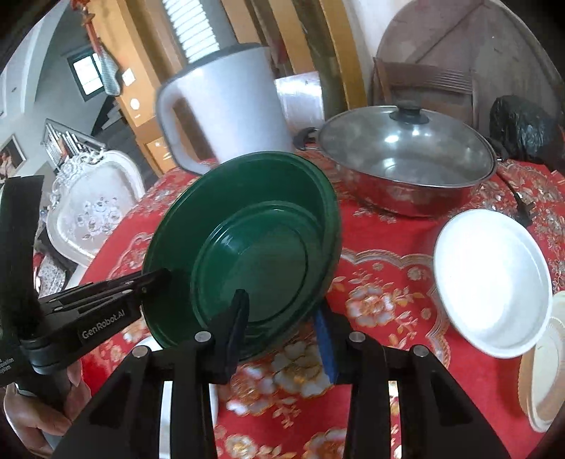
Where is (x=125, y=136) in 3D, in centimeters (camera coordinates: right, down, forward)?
(-251.3, -168.4, 258.4)

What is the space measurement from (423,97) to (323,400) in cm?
86.2

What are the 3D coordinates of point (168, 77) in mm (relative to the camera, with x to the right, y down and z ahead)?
(-520, -754, 706)

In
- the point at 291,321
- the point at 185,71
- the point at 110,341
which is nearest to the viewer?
the point at 291,321

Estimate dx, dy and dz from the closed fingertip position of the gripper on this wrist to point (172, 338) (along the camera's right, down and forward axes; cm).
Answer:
(-8.2, 3.8, 1.0)

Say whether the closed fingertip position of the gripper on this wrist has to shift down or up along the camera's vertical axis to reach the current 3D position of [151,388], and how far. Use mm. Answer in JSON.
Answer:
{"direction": "down", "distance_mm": 17}

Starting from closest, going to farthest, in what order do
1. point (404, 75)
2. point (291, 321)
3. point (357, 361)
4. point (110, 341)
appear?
point (357, 361) < point (291, 321) < point (110, 341) < point (404, 75)

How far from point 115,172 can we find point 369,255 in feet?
2.873

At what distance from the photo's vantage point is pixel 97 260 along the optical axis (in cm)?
42.3

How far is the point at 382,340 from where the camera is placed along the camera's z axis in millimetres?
169

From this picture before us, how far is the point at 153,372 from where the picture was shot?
61 millimetres

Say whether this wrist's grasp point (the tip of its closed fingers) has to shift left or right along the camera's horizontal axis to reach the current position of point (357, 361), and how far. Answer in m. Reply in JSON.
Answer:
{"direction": "right", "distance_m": 0.027}

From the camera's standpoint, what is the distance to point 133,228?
455 millimetres

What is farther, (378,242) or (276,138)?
(276,138)

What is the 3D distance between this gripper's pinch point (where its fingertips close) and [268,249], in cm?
7.0

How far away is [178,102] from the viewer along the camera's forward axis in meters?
0.253

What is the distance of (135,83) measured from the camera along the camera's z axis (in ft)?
2.236

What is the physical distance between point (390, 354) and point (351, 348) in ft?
0.053

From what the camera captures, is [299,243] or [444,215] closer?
[299,243]

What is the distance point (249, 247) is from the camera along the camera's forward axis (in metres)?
0.204

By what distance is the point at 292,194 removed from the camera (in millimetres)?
185

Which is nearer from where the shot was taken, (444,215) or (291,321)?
(291,321)

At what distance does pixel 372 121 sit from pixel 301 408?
0.406m

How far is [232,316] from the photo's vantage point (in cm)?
9.6

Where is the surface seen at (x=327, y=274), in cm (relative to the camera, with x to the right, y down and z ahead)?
(2.5, 1.9, 11.3)

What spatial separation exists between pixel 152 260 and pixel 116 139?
384.8 cm

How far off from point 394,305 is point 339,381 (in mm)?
153
